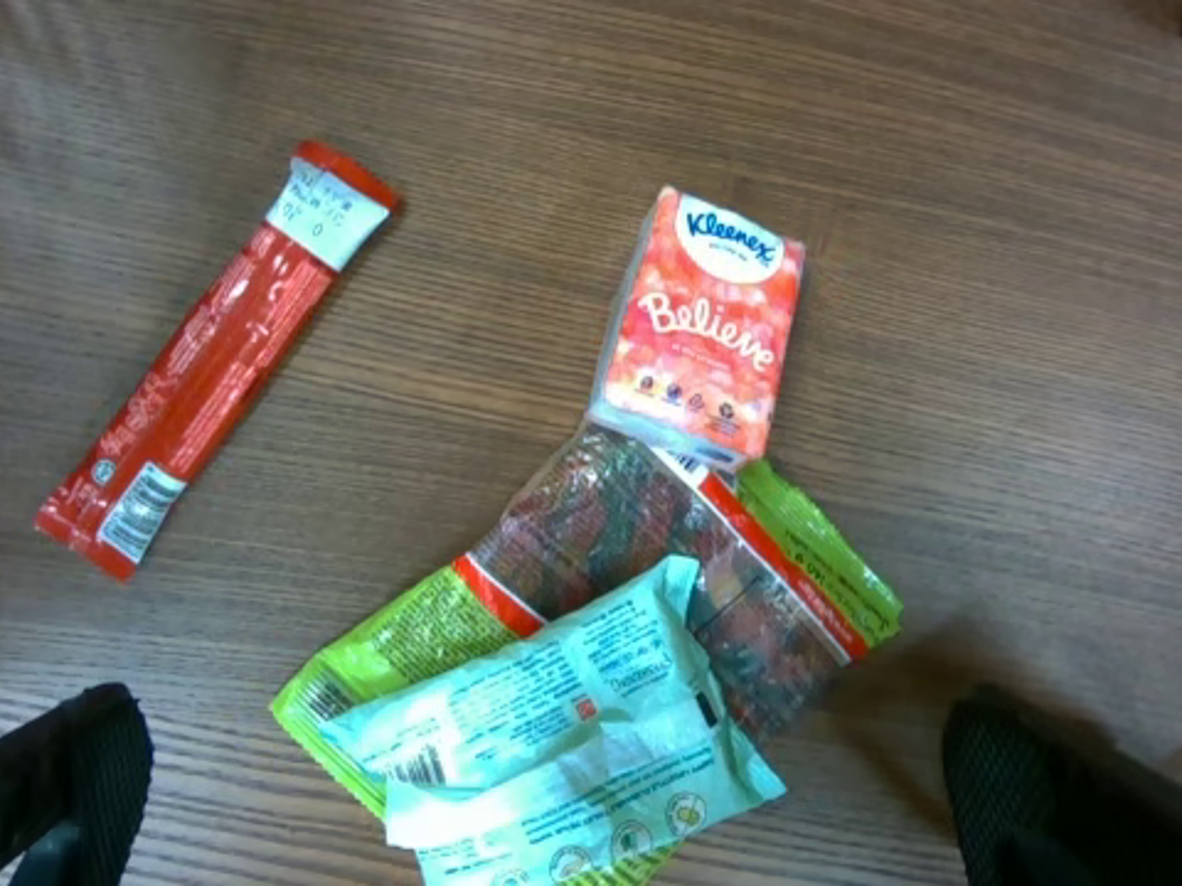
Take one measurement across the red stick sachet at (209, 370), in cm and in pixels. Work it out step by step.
True span ≈ 15.1 cm
Opposite edges: (80, 552), (356, 165)
Span in the image = √((356 − 80)² + (552 − 165)²) = 475 px
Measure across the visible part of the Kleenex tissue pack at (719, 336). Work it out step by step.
True span ≈ 5.2 cm
Opposite edges: (620, 303), (783, 358)
Span in the image = √((783 − 620)² + (358 − 303)²) = 172 px
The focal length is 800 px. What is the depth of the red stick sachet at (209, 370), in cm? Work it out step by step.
Distance = focal length × true span ÷ span in the image = 800 × 15.1 ÷ 475 = 25.4 cm
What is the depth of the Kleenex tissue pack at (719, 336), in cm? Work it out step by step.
Distance = focal length × true span ÷ span in the image = 800 × 5.2 ÷ 172 = 24.2 cm
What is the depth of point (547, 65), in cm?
26.0
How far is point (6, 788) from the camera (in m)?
0.072
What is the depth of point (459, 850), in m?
0.232
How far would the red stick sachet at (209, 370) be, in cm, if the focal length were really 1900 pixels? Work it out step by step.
Distance = focal length × true span ÷ span in the image = 1900 × 15.1 ÷ 475 = 60.4 cm
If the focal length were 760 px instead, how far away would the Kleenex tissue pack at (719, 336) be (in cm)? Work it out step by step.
Distance = focal length × true span ÷ span in the image = 760 × 5.2 ÷ 172 = 23.0 cm
